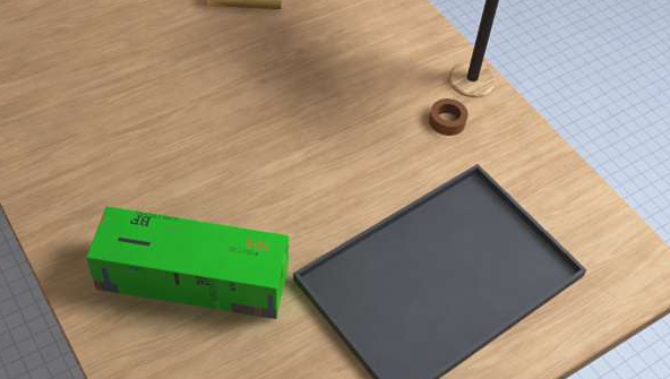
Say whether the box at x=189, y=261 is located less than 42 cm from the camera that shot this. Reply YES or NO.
NO
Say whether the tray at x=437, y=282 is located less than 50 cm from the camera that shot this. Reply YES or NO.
NO
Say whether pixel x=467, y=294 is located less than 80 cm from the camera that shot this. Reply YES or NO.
NO
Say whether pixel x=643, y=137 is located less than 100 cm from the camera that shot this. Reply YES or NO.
NO
